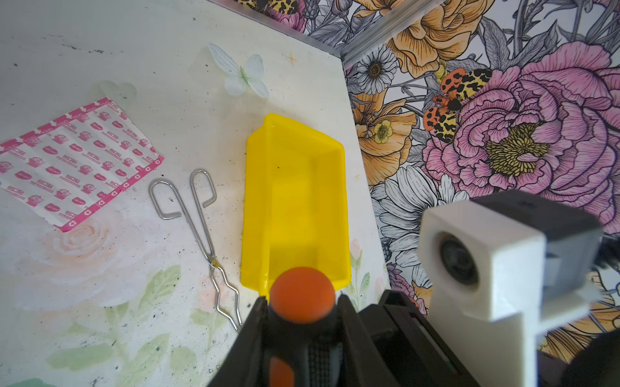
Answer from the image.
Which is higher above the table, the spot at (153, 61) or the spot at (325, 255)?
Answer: spot at (325, 255)
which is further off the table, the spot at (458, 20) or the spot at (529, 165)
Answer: spot at (529, 165)
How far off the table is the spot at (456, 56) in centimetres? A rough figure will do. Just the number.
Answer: 24
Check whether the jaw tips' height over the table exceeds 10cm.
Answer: Yes.
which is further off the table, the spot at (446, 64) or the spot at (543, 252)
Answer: spot at (543, 252)
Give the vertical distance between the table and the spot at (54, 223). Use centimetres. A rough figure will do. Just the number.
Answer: 0
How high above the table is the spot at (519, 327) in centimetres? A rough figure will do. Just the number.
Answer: 30
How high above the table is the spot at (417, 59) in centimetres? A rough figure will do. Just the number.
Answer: 17
